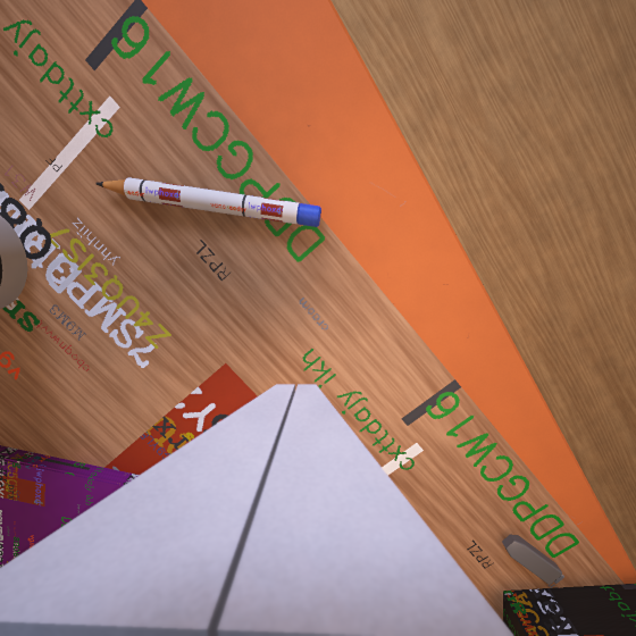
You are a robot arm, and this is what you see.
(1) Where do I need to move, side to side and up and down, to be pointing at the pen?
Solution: Left by 1.9 inches, up by 2.7 inches
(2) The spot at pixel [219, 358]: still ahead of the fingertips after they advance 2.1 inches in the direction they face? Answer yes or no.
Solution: Yes
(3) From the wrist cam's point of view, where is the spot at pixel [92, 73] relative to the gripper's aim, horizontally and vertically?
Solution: Left by 4.5 inches, up by 5.2 inches
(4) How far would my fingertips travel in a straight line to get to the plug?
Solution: Around 8.9 inches
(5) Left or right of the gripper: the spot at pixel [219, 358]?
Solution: Left
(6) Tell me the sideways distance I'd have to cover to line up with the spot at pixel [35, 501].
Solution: Left by 7.2 inches
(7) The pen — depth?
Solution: Around 6.6 inches
